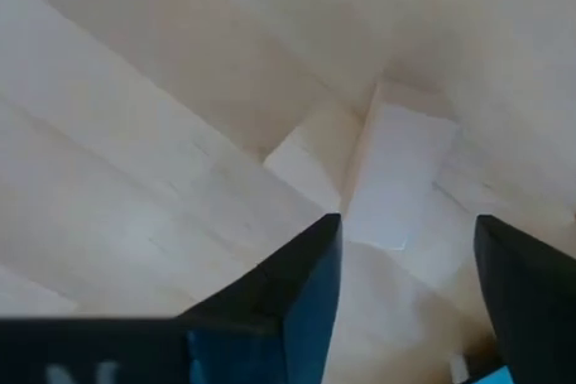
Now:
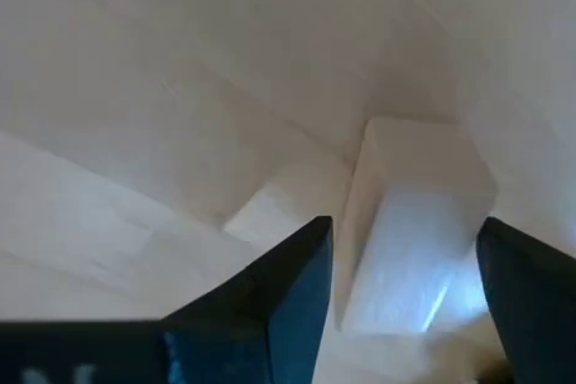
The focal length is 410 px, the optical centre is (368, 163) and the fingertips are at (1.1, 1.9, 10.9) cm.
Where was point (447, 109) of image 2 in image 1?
[437, 79]
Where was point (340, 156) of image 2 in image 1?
[351, 107]
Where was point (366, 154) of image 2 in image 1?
[374, 113]
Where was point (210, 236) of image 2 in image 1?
[253, 168]
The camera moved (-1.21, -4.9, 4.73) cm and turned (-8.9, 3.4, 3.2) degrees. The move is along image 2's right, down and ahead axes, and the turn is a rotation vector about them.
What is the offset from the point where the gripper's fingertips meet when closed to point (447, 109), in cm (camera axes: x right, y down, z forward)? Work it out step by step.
Same point in image 1: (437, 79)
Lens distortion: small
Corrected for the turn = (437, 79) rotated by (8.9, -3.4, -3.2) degrees = (408, 8)
Disparity in y = 8 - 109 = -101 px
Pixels from centre = 8 - 163 = -155 px
Depth = (focal length * move down - pixels from centre * move ahead) / disparity = (410 * (-4.9) - (-155) * 4.73) / (-101) = (-2009 - (-733.15)) / (-101) = -1275.85 / (-101) = 12.6 cm
Right of the camera = (x - centre x) * depth / focal length = (447 - 368) * 12.6 / 410 = 2.4 cm
Down from the camera = (y - centre y) * depth / focal length = (109 - 163) * 12.6 / 410 = -1.7 cm
Offset = (right, down, depth) - fingertips = (2.4, -1.7, 12.6) - (1.1, 1.9, 10.9) = (1.3, -3.6, 1.7) cm
Between the fingers? no
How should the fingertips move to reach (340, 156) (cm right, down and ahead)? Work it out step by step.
Same point in image 1: (351, 107)
Lens distortion: small
Corrected for the turn = (351, 107) rotated by (8.9, -3.4, -3.2) degrees = (320, 42)
Disparity in y = 42 - 156 = -114 px
Pixels from centre = 42 - 163 = -121 px
Depth = (focal length * move down - pixels from centre * move ahead) / disparity = (410 * (-4.9) - (-121) * 4.73) / (-114) = (-2009 - (-572.33)) / (-114) = -1436.67 / (-114) = 12.6 cm
Right of the camera = (x - centre x) * depth / focal length = (340 - 368) * 12.6 / 410 = -0.9 cm
Down from the camera = (y - centre y) * depth / focal length = (156 - 163) * 12.6 / 410 = -0.2 cm
Offset = (right, down, depth) - fingertips = (-0.9, -0.2, 12.6) - (1.1, 1.9, 10.9) = (-2.0, -2.1, 1.7) cm
Between the fingers? no
